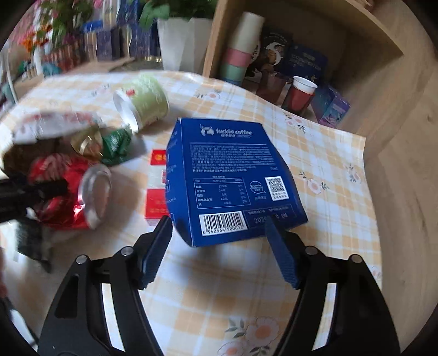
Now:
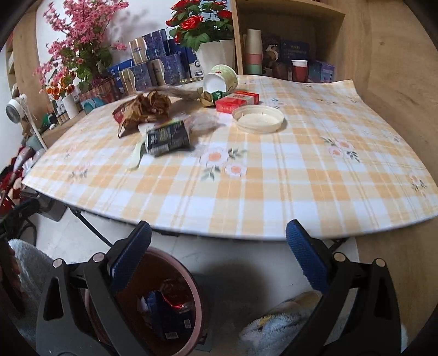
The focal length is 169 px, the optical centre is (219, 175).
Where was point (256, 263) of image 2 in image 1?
hidden
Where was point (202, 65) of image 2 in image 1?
[162, 48]
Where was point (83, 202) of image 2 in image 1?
out of view
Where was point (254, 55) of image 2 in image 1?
[240, 52]
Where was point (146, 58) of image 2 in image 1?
[114, 23]
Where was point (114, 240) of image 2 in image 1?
hidden
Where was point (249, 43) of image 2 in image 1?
[237, 33]
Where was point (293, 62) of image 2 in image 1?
[296, 80]
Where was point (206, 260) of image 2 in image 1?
hidden
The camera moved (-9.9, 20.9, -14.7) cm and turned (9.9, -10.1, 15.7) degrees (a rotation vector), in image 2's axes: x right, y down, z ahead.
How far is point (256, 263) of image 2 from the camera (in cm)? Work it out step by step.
In image 1: hidden, so can't triangulate
Depth by eye ≈ 55.6 cm
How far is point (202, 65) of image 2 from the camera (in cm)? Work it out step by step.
In image 1: (162, 48)
Lens distortion: too large to triangulate
Depth by eye ≈ 56.8 cm
